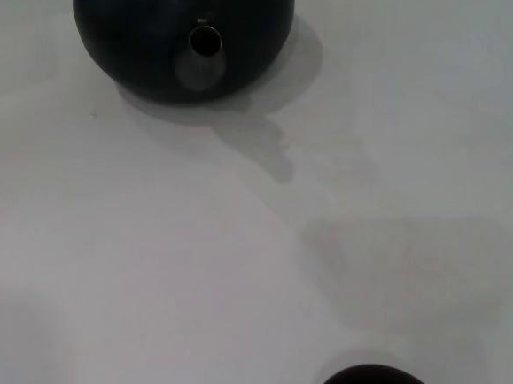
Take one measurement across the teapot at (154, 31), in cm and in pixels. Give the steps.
Actual size ≈ 12.3 cm
Edges: (79, 31), (289, 31)
Size in pixels = 289 - 79 = 210 px
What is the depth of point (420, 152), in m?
0.302
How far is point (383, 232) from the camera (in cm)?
27.1
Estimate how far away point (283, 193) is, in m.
0.291
